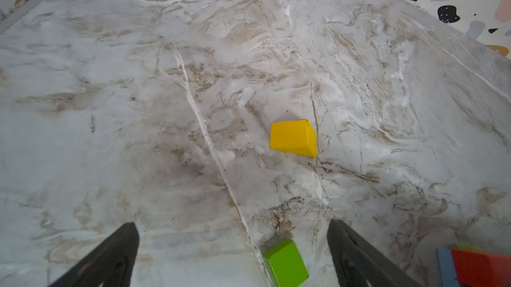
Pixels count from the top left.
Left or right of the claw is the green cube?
right
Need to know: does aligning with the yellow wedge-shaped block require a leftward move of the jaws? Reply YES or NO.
NO
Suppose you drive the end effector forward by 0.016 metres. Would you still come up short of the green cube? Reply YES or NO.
YES
